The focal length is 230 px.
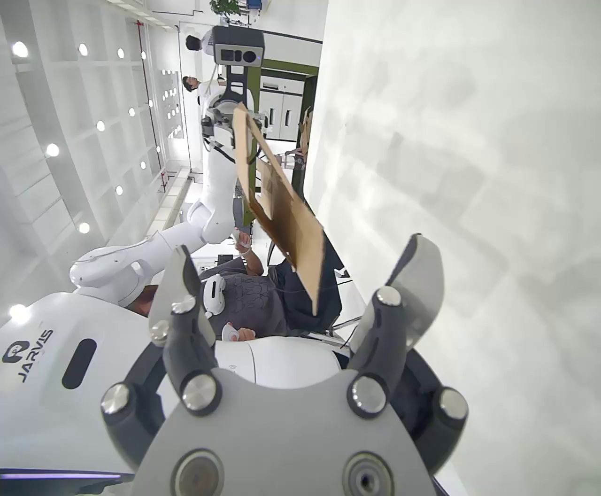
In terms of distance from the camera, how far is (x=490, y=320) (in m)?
0.186

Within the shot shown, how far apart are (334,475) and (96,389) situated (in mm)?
395

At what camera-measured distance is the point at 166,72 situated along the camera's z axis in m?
5.710

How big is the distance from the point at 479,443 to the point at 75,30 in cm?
665.8

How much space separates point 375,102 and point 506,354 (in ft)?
1.176

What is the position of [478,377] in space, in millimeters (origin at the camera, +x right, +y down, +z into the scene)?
(178, 134, 196)

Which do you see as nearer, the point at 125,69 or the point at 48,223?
the point at 48,223

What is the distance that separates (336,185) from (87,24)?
21.486ft

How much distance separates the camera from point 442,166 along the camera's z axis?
0.232 meters

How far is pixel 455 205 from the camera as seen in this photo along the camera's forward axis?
219mm

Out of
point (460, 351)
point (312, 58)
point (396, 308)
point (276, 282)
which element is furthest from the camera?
point (312, 58)

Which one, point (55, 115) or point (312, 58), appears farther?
point (55, 115)

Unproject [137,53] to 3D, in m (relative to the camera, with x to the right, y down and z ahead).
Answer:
(-3.939, -4.693, 5.358)

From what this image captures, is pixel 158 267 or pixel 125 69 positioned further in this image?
pixel 125 69

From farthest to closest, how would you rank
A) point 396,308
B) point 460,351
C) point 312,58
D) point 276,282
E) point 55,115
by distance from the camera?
point 55,115, point 312,58, point 276,282, point 460,351, point 396,308

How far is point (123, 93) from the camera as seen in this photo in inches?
199.16

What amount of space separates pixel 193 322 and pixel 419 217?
27.7 centimetres

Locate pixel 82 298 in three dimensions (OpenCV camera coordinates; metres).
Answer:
(-0.366, 0.108, 0.373)

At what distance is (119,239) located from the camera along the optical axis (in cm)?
511.8

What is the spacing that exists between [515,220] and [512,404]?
0.503 feet

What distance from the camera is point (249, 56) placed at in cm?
29.2

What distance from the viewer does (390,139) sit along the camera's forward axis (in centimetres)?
31.4

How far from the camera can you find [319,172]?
1.957ft
